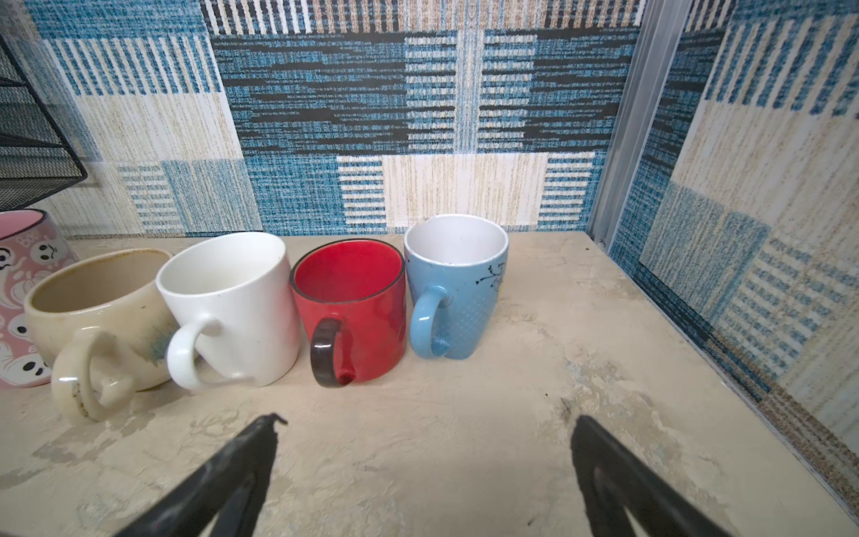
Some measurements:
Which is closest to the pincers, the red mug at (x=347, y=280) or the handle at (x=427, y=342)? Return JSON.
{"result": "handle"}

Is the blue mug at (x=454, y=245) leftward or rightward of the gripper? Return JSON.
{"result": "right"}

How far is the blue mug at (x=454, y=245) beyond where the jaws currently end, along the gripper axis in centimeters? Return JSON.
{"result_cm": 19.0}

